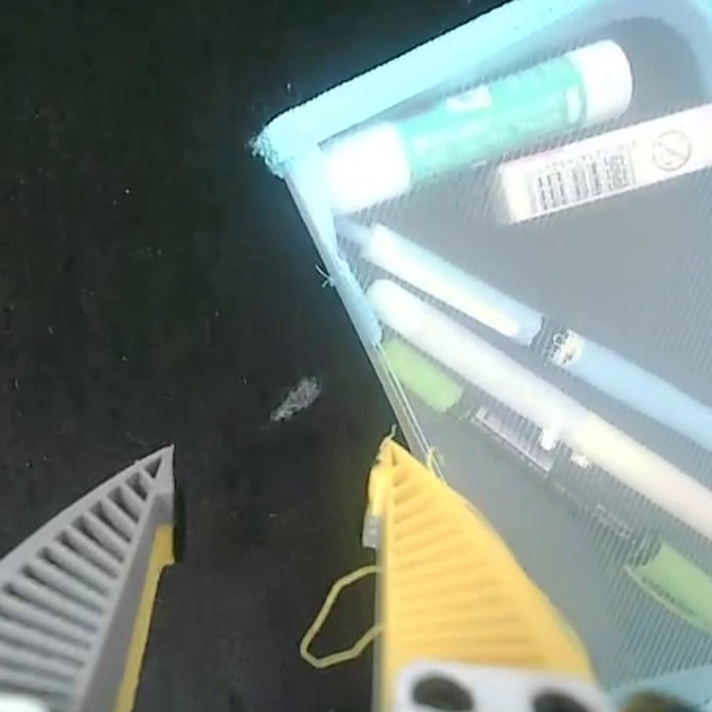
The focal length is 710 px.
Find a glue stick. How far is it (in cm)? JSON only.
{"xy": [480, 120], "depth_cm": 19.1}
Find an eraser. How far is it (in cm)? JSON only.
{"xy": [613, 161], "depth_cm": 19.2}
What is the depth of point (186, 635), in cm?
21.6
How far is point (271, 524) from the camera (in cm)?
21.2
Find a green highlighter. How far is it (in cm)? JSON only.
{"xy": [690, 590], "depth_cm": 20.3}
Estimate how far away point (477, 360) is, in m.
0.201
